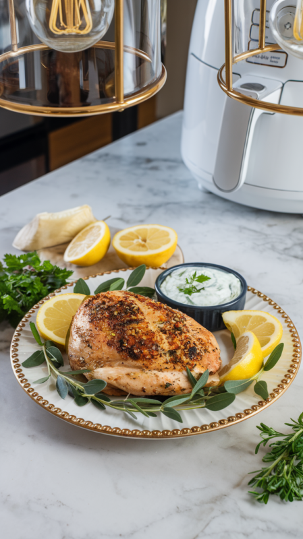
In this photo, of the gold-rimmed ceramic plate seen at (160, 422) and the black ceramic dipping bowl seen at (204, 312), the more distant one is the black ceramic dipping bowl.
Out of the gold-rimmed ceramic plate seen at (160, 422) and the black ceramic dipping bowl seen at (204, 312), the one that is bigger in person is the gold-rimmed ceramic plate.
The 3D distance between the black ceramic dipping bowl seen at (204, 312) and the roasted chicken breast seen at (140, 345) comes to 4.3 in.
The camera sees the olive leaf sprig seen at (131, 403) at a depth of 26.4 in.
